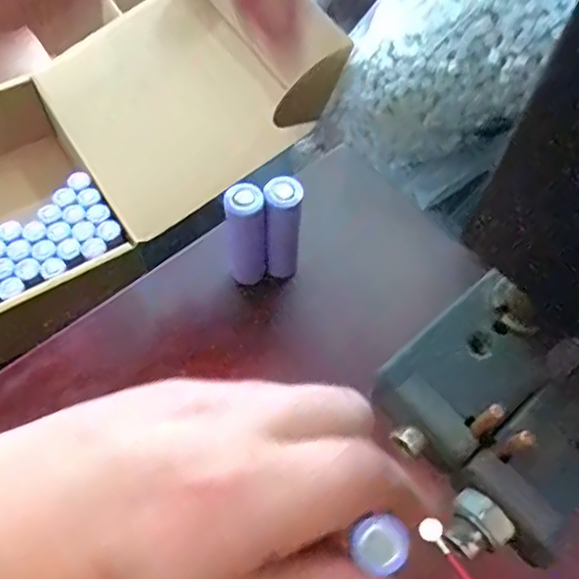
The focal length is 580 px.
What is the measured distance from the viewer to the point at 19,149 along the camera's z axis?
43.9cm

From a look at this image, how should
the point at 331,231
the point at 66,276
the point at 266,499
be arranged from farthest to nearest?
the point at 331,231, the point at 66,276, the point at 266,499

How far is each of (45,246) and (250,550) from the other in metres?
0.26

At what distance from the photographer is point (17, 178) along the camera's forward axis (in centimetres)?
46.4

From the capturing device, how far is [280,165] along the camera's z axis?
35.3 centimetres

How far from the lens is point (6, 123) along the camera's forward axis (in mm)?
416

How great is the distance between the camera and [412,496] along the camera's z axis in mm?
161

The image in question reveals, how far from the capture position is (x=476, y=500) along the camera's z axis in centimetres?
13.3

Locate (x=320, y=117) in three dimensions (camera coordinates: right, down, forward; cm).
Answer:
(1.8, -10.2, 34.6)

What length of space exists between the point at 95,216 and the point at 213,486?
254 mm

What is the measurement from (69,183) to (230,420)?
25.2 cm

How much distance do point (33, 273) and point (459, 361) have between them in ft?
0.88

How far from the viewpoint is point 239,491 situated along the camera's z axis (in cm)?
13.8

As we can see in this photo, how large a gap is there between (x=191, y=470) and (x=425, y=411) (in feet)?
0.19

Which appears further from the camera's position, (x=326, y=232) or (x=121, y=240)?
(x=326, y=232)

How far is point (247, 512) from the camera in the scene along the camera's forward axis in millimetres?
136

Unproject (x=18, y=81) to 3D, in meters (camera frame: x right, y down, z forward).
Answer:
(-0.183, -0.141, 0.394)

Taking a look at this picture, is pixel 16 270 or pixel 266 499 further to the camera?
pixel 16 270

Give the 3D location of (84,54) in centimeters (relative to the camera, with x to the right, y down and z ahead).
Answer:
(-14.3, -16.4, 40.7)

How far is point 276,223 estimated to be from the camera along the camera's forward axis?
221mm

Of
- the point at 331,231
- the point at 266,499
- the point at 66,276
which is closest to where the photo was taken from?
the point at 266,499

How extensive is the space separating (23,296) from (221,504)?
0.23 m

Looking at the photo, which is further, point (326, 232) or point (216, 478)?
point (326, 232)
